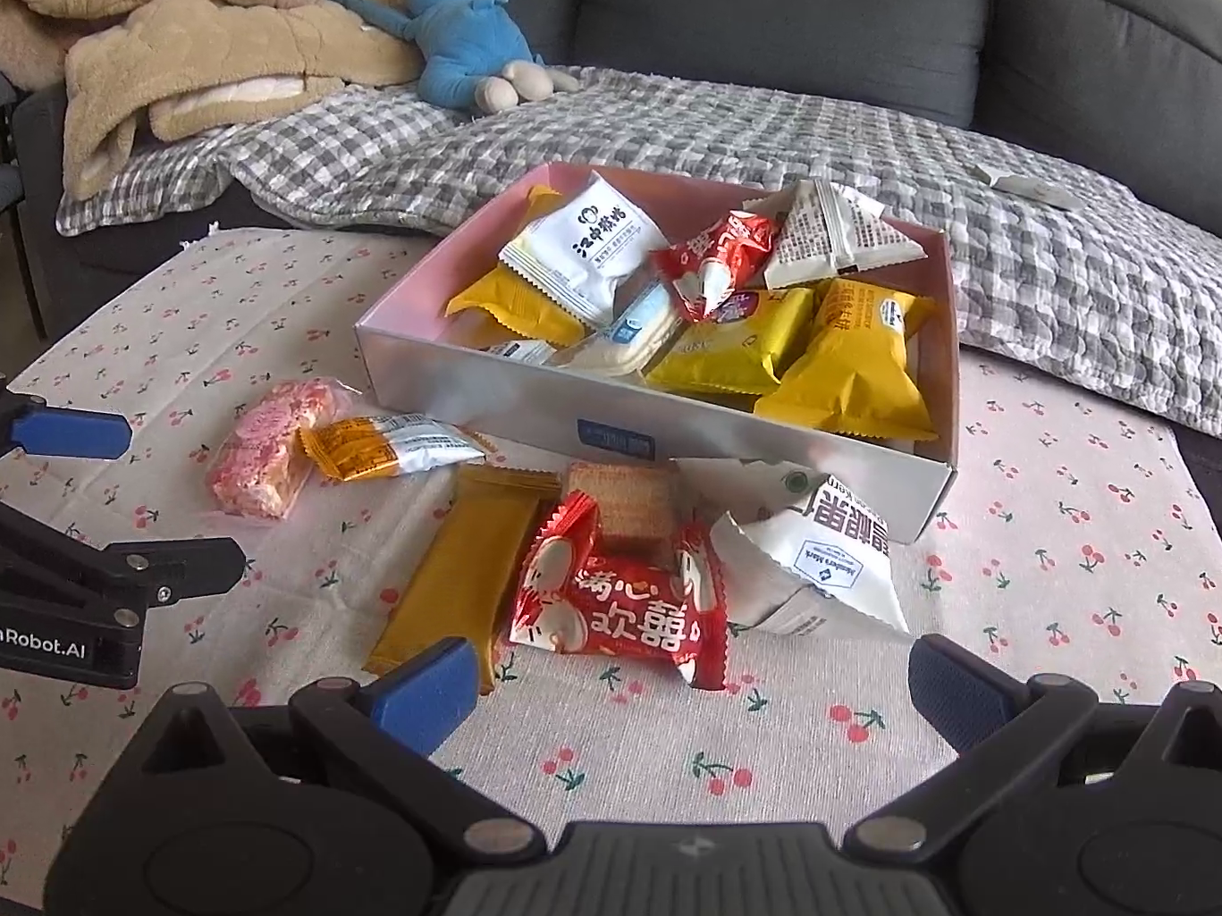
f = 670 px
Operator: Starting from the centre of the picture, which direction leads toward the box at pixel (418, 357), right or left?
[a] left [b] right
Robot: [a]
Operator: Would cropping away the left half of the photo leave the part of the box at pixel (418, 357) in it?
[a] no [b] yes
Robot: [a]
